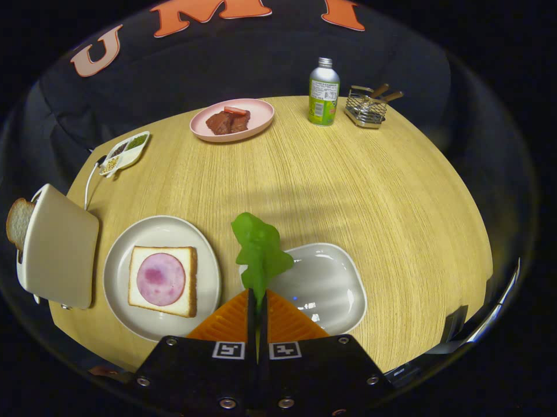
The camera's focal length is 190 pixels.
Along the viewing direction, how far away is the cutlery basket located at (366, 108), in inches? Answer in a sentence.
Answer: The depth of the cutlery basket located at (366, 108) is 13.5in.
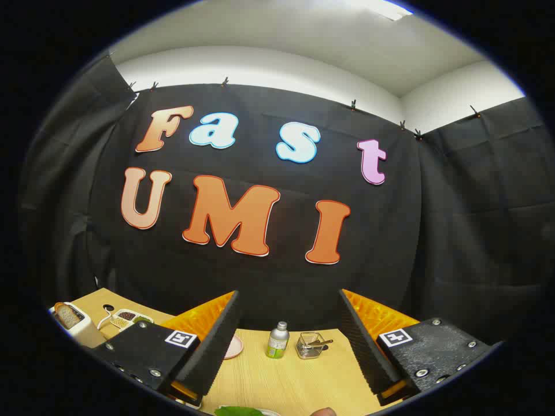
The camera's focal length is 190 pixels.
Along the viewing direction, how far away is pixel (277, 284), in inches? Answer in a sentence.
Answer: The depth of pixel (277, 284) is 27.7in.
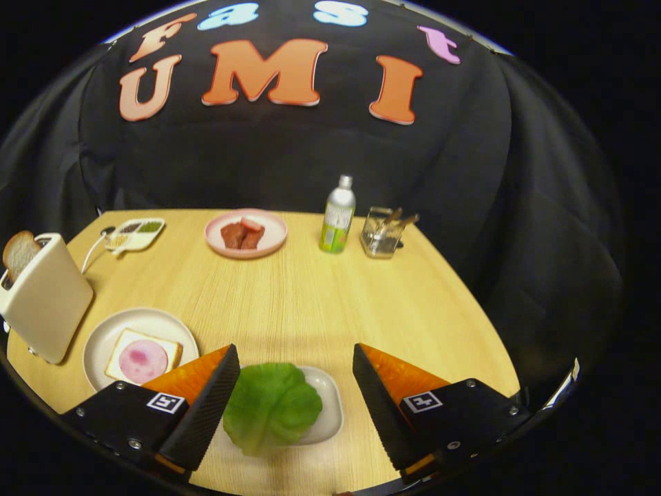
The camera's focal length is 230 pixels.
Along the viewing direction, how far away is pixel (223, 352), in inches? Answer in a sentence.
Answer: The depth of pixel (223, 352) is 4.6in.
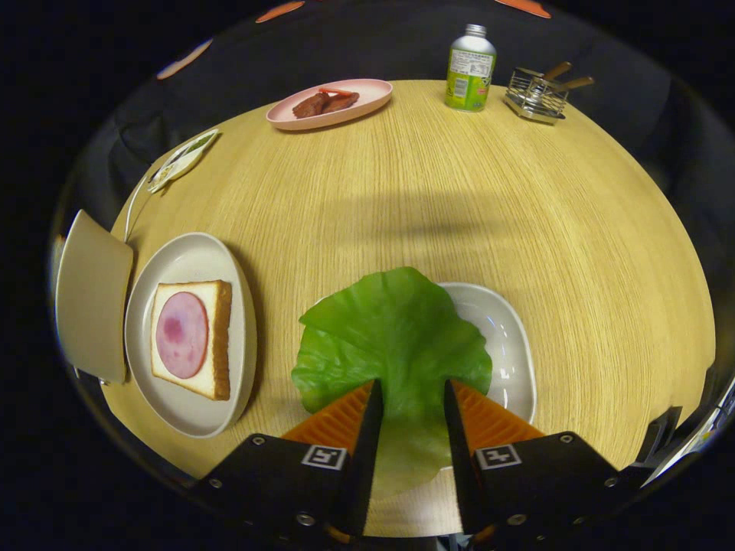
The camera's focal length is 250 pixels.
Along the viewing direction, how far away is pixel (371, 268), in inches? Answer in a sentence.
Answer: The depth of pixel (371, 268) is 7.1in.
